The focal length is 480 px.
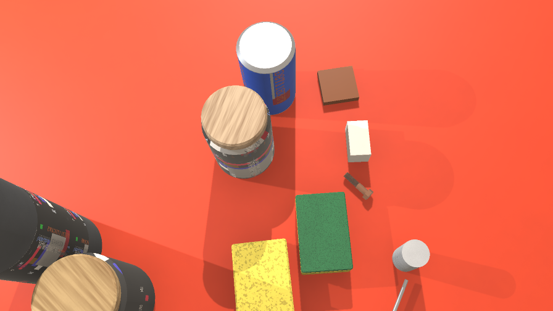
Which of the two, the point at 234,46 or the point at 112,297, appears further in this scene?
the point at 234,46

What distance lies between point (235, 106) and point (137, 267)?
227 millimetres

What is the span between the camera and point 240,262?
1.788 feet

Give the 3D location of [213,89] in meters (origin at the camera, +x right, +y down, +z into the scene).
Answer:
(-0.086, -0.089, 0.648)

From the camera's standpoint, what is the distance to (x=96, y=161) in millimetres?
622

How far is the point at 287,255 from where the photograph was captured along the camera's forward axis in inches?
21.53

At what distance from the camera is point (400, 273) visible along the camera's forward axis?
0.56 metres

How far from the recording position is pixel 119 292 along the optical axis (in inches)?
17.94

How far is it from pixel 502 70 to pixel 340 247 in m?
0.33

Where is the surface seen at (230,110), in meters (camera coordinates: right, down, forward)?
(-0.049, -0.048, 0.506)

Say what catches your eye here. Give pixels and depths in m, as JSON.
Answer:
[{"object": "jar", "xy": [238, 131], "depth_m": 0.498}, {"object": "sponge", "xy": [323, 233], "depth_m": 0.549}, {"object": "tile", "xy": [337, 85], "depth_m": 0.632}, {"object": "cylinder", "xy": [411, 255], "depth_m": 0.515}]

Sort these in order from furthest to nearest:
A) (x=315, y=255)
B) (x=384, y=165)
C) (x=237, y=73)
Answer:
(x=237, y=73)
(x=384, y=165)
(x=315, y=255)

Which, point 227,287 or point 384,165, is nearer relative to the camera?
point 227,287

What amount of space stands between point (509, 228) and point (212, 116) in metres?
0.38

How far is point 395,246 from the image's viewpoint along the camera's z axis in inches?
22.54

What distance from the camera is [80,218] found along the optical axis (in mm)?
553

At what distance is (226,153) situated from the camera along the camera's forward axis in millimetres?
512

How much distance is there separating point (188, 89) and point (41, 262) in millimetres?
289
